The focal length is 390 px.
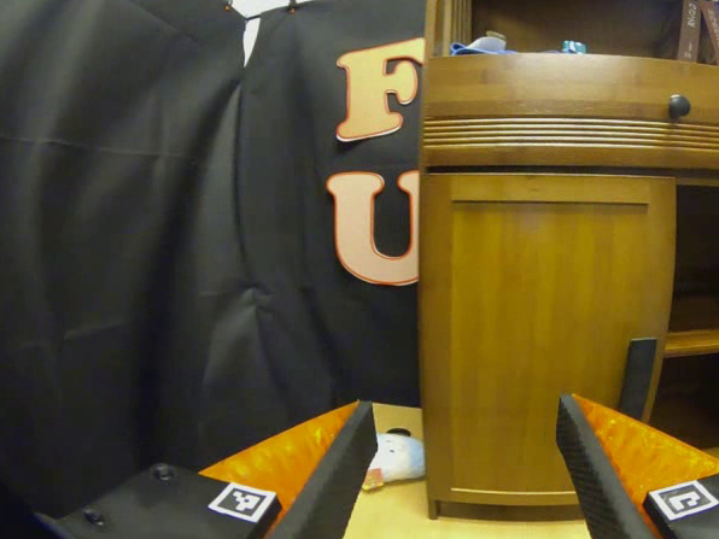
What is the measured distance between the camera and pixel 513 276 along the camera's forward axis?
15.55 inches

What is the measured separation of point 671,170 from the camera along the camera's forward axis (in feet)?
1.006

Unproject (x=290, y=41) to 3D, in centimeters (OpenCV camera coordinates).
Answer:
(-28.8, -82.2, 104.6)

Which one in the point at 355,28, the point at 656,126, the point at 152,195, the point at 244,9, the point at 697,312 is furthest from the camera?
the point at 244,9

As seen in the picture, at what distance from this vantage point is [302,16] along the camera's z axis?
1.031 meters

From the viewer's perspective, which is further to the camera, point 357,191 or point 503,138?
point 357,191

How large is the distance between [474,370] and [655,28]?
0.918 m

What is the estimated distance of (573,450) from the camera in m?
0.109

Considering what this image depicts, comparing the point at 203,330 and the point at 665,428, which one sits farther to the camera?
the point at 203,330

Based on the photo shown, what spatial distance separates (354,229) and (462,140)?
2.076ft

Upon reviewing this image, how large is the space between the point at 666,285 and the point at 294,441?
0.422 metres

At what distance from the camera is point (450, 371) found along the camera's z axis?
1.447ft

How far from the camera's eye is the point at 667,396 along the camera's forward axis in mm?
628

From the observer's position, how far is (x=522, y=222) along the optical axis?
1.251ft

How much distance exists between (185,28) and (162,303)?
31.32 inches

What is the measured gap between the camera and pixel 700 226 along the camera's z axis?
551mm

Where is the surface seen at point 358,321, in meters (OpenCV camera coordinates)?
(-0.006, 0.163, 1.058)

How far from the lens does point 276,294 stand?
110.5 cm

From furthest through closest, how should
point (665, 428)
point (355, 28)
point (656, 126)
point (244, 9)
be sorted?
1. point (244, 9)
2. point (355, 28)
3. point (665, 428)
4. point (656, 126)

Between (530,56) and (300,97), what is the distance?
33.43 inches

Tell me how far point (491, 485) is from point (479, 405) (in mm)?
173

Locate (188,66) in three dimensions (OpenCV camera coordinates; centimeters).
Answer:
(-51.1, -57.6, 83.0)
